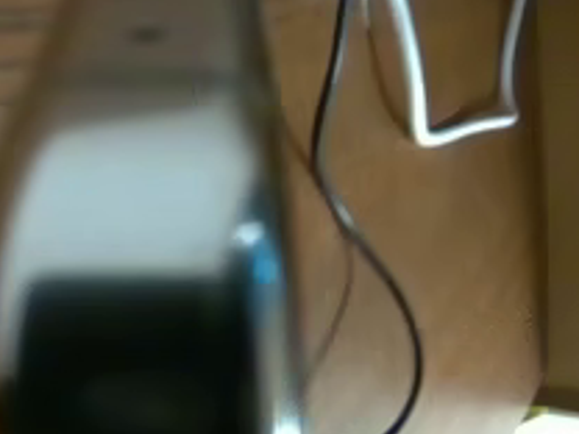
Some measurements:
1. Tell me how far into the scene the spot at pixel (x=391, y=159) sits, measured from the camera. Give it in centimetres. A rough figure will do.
Roughly 48 cm.
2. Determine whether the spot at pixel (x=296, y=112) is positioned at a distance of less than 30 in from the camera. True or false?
true
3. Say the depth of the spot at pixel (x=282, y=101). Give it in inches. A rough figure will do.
Approximately 15 in.
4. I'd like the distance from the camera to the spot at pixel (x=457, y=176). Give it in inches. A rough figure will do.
Roughly 23 in from the viewpoint.
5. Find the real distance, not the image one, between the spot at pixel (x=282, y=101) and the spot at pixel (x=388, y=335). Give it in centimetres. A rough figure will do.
About 16 cm.
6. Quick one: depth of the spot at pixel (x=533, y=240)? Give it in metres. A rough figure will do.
Roughly 0.79 m.
